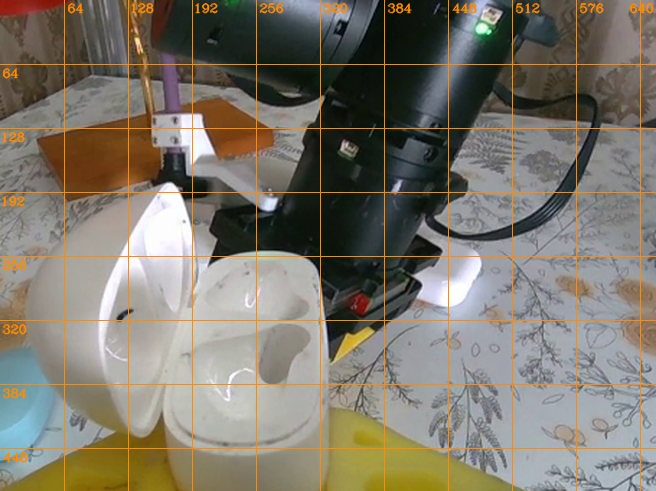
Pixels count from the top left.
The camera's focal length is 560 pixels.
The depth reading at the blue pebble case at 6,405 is 27 cm.
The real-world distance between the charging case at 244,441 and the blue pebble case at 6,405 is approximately 25 cm.
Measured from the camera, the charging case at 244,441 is 6 cm away.
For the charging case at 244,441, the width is 4 cm.
